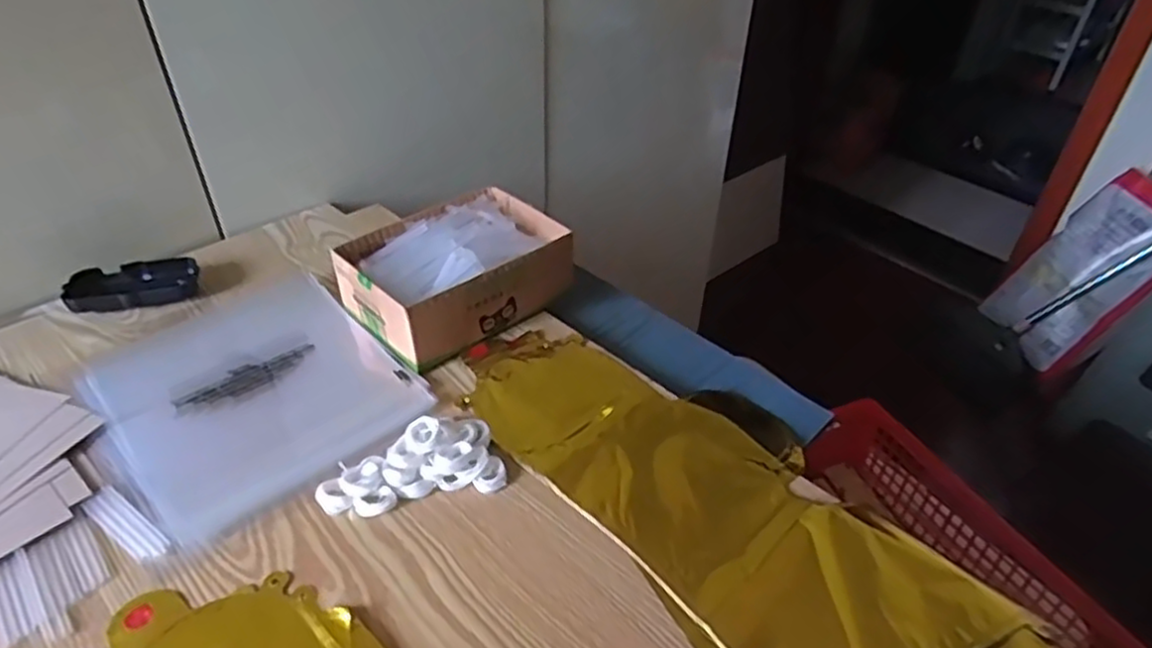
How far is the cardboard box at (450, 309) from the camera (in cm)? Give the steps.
Opposite edges: (359, 323), (560, 223)
Physical span: about 20.5 cm
Apparent span = sqrt((560 - 359)^2 + (323 - 223)^2) = 225 px
Focal length: about 710 px
Depth = focal length * physical span / apparent span = 710 * 20.5 / 225 = 64.7 cm
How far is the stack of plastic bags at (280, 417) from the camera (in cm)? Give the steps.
Opposite edges: (113, 475), (366, 332)
Physical span: about 24.0 cm
Apparent span = sqrt((366 - 113)^2 + (475 - 332)^2) = 291 px
Depth = focal length * physical span / apparent span = 710 * 24.0 / 291 = 58.6 cm
